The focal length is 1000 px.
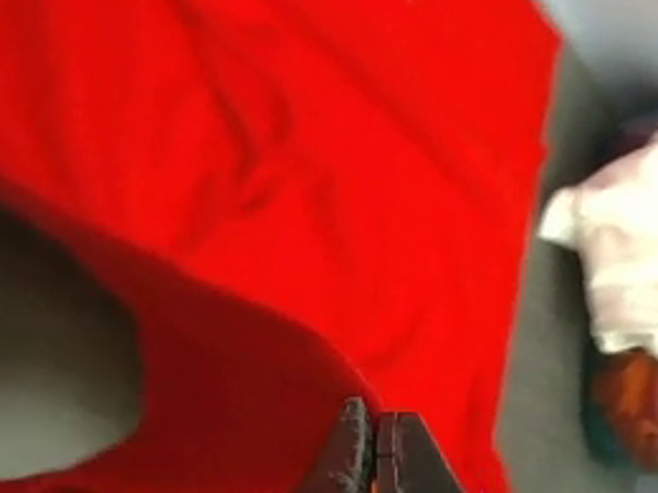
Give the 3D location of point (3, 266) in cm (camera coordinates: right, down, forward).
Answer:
(-11.9, 0.8, 37.4)

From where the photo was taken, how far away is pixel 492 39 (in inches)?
27.54

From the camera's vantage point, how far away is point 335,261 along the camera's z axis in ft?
1.677

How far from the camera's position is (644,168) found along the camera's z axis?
30.17 inches

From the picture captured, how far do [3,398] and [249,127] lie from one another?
0.165 metres

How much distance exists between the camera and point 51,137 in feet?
1.219

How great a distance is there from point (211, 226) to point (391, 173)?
154mm

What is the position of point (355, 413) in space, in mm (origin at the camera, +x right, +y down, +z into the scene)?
(4, 23, 138)

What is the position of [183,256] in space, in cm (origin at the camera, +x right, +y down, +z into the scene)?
(-6.1, 0.5, 42.8)

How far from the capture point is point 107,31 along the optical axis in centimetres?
40.2

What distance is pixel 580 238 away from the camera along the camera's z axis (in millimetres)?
777

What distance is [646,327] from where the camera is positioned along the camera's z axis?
74.7 cm

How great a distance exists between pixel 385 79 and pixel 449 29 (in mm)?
109

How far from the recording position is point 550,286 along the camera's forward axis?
78.2 centimetres

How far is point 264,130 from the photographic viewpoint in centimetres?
47.0

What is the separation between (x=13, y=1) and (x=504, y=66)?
1.381ft
